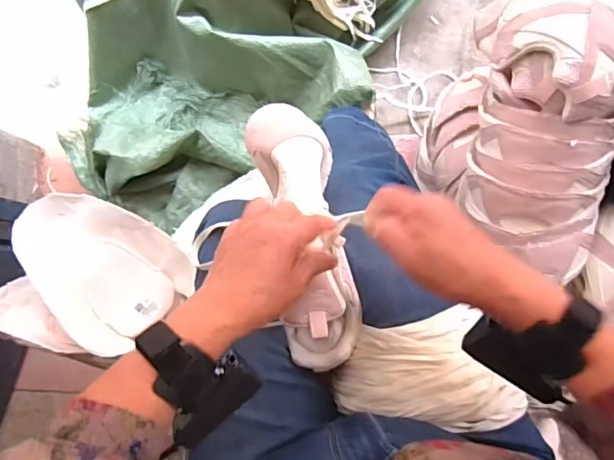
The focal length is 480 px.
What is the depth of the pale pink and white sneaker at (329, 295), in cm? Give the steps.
Edge pixels: (278, 104), (331, 369)
Actual size across the view ≈ 25.8 cm
Apparent size = √((331 - 278)² + (369 - 104)²) = 270 px
Depth = focal length · actual size / apparent size = 480 · 25.8 / 270 = 45.9 cm
